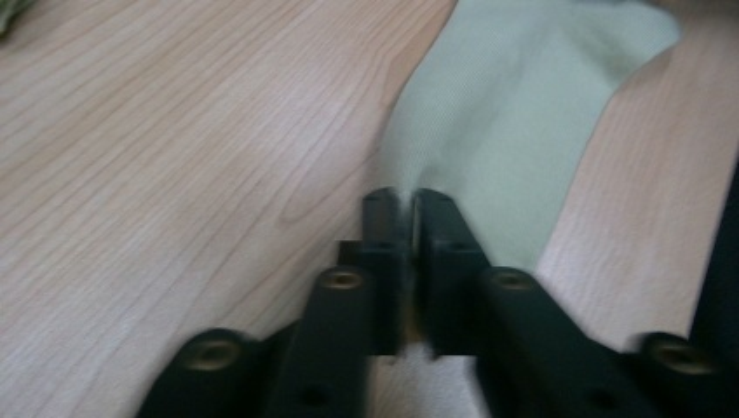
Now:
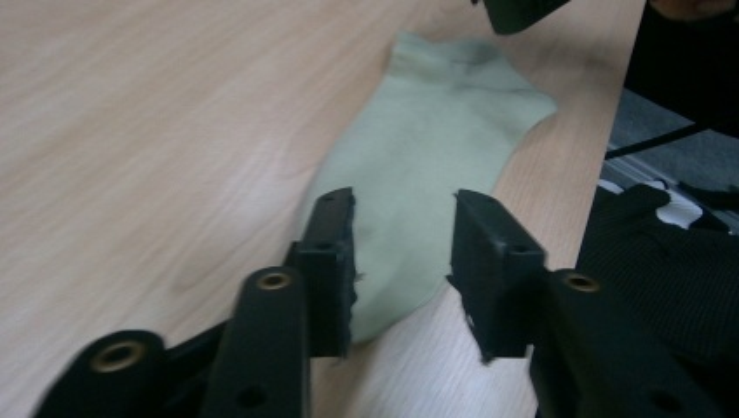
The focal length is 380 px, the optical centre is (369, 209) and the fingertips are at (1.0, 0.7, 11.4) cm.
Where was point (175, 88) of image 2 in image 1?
[262, 5]
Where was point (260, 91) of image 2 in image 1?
[353, 8]
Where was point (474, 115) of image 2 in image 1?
[571, 44]
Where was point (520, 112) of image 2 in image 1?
[630, 42]
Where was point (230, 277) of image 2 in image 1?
[337, 213]
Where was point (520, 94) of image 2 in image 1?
[634, 15]
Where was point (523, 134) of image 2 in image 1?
[630, 73]
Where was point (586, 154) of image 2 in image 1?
[707, 97]
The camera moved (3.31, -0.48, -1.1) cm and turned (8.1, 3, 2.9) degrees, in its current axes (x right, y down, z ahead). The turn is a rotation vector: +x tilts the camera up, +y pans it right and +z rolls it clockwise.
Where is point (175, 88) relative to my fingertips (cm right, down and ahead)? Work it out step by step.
Match in image 1: (262, 5)
Lens distortion: small
Corrected for the turn = (262, 5) rotated by (-8.1, -3, -2.9) degrees = (239, 73)
Disparity in x = 239 - 175 = 64 px
Pixels from centre = 239 - 369 = -130 px
Depth = (focal length × move right - pixels from centre × move ahead) / disparity = (380 × 3.31 - (-130) × (-1.1)) / 64 = (1257.8 - 143) / 64 = 1114.8 / 64 = 17.4 cm
Right of the camera = (x - centre x) × depth / focal length = (175 - 369) × 17.4 / 380 = -8.9 cm
Down from the camera = (y - centre y) × depth / focal length = (88 - 209) × 17.4 / 380 = -5.5 cm
From the fingertips = (right, down, depth) - fingertips = (-8.9, -5.5, 17.4) - (1.0, 0.7, 11.4) = (-9.9, -6.2, 6.0) cm
Between the fingers? no
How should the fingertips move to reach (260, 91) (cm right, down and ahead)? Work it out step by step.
Match in image 1: (353, 8)
Lens distortion: small
Corrected for the turn = (353, 8) rotated by (-8.1, -3, -2.9) degrees = (326, 73)
Disparity in x = 326 - 260 = 66 px
Pixels from centre = 326 - 369 = -43 px
Depth = (focal length × move right - pixels from centre × move ahead) / disparity = (380 × 3.31 - (-43) × (-1.1)) / 66 = (1257.8 - 47.3) / 66 = 1210.5 / 66 = 18.3 cm
Right of the camera = (x - centre x) × depth / focal length = (260 - 369) × 18.3 / 380 = -5.2 cm
Down from the camera = (y - centre y) × depth / focal length = (91 - 209) × 18.3 / 380 = -5.7 cm
From the fingertips = (right, down, depth) - fingertips = (-5.2, -5.7, 18.3) - (1.0, 0.7, 11.4) = (-6.2, -6.4, 6.9) cm
Between the fingers? no
